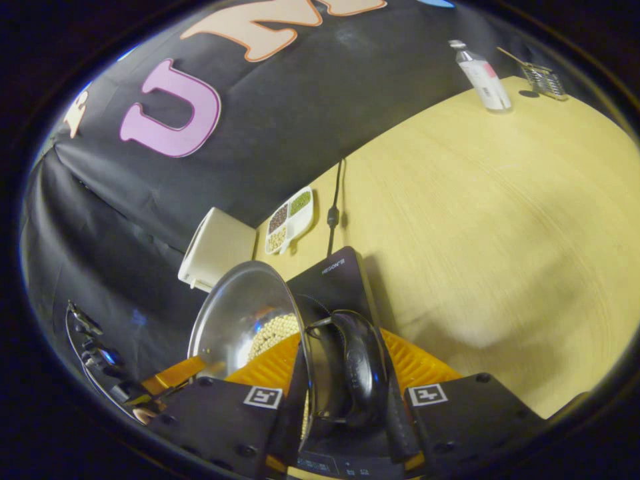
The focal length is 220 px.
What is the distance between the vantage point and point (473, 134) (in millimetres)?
246

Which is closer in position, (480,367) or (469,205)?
(480,367)

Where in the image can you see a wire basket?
(541, 80)

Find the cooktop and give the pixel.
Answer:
[333, 279]

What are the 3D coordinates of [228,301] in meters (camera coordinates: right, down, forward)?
(-0.128, 0.093, 0.265)

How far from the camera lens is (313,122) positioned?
42.6 cm

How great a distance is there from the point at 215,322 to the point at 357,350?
0.814 feet

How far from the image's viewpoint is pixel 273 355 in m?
0.10

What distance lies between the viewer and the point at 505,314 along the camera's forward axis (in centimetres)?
12.1

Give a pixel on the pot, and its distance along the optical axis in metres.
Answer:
(237, 300), 0.263 metres

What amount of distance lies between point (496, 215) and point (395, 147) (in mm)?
284

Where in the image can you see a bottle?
(482, 77)

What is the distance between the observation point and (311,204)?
0.45 metres

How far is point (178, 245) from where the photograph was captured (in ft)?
2.19

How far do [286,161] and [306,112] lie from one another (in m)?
0.15

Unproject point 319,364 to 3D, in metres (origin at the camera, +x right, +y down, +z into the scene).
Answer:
(-0.002, 0.081, 0.105)

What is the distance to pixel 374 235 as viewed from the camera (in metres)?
0.29

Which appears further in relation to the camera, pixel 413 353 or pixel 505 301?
pixel 505 301

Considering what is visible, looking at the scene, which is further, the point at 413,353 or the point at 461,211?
the point at 461,211

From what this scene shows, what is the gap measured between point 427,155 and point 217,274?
1.643ft

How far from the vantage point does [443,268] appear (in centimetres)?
19.3
